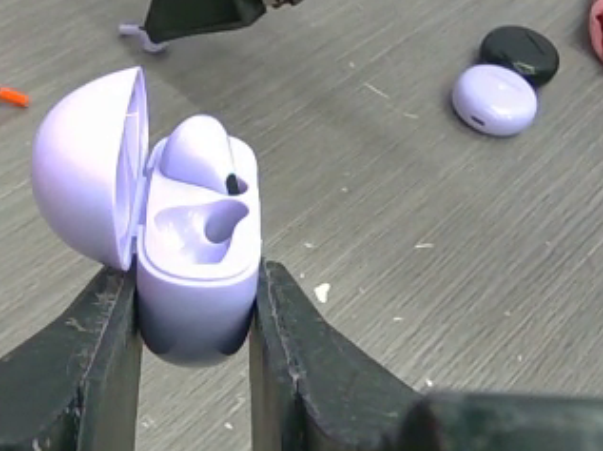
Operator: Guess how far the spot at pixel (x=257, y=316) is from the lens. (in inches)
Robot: Approximately 4.5 inches.
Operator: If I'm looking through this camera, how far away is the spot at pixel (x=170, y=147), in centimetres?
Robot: Approximately 13.6 centimetres.
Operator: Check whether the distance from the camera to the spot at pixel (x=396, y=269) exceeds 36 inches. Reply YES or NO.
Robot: NO.
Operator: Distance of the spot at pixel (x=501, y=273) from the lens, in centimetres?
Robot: Approximately 39.8 centimetres.
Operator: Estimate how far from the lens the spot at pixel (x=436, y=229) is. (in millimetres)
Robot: Approximately 406 millimetres.
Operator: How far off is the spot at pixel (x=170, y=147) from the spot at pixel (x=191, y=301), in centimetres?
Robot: Approximately 3.4 centimetres.
